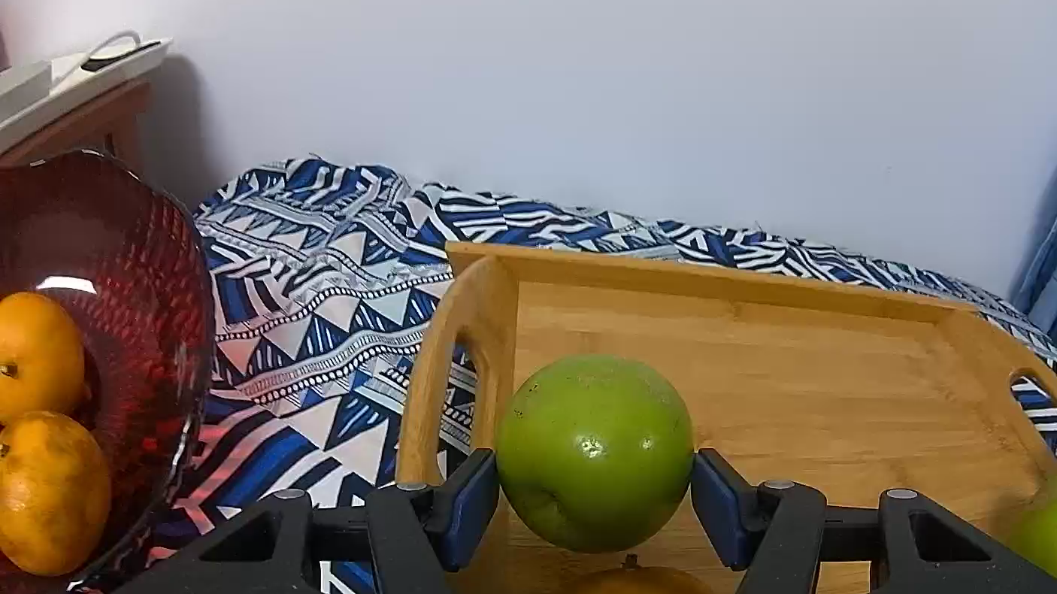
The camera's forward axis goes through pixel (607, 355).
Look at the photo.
Query: Estimate the offset from the camera to the green apple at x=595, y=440 in cm, expressed along x right, y up, z backward.
Result: (-0.1, -2.7, -12.7)
